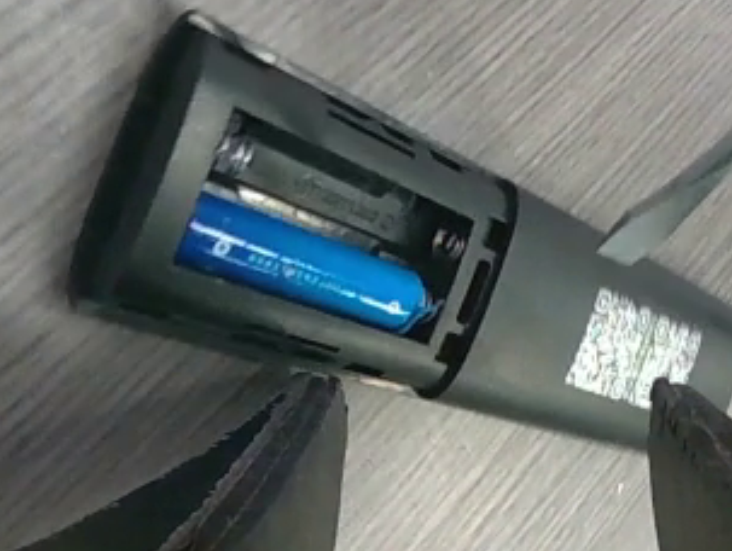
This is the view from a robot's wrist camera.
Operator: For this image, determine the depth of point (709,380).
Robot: 203 millimetres
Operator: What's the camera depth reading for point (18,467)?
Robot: 129 millimetres
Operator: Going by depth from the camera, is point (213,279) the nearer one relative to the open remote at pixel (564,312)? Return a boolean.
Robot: true
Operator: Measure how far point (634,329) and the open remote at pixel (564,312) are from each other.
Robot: 23 millimetres
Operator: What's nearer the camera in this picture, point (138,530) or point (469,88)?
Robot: point (138,530)
